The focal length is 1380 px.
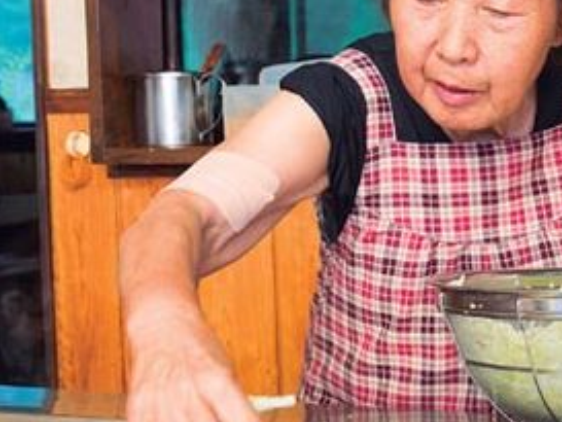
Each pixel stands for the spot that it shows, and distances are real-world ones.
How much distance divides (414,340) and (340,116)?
1.01 feet

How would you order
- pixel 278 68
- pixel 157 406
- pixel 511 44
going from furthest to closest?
pixel 278 68 > pixel 511 44 > pixel 157 406

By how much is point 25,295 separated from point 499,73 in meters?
4.75

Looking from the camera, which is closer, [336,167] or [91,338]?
[336,167]

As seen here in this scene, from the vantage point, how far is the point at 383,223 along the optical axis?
5.99 feet

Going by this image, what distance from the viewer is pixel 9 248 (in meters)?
6.73

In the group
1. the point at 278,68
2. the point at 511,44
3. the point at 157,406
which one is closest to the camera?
the point at 157,406

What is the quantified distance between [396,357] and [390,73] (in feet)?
1.22

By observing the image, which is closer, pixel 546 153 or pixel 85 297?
pixel 546 153

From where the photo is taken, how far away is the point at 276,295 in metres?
3.18

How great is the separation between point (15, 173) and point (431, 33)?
5491mm

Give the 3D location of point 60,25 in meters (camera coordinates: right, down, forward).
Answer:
(-0.53, -0.45, 3.45)

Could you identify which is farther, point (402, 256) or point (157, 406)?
point (402, 256)

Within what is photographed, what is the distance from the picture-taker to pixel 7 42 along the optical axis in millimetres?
8036

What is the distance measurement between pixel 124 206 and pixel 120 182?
0.06m

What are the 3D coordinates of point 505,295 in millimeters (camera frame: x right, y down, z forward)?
(208, 79, 1269)

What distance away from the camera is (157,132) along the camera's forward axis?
326 cm

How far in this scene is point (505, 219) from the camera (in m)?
1.84

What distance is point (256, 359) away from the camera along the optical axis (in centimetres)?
322

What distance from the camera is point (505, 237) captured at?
1840mm

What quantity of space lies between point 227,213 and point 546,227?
1.64 feet

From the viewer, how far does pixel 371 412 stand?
168cm

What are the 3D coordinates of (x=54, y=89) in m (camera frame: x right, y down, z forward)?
(-0.54, -0.30, 3.45)
